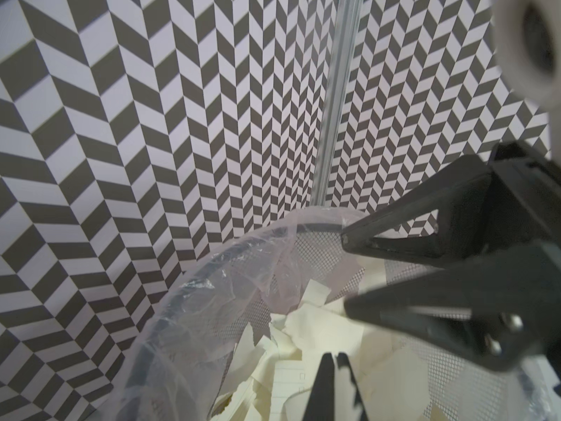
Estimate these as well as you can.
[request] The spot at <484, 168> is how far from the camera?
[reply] 9.9 centimeters
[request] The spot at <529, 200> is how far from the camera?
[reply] 7.8 centimeters
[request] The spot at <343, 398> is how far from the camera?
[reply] 6.3 centimeters
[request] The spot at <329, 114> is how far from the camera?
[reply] 50.5 centimeters
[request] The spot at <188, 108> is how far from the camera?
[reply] 28.7 centimeters
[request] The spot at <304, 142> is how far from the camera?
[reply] 50.1 centimeters
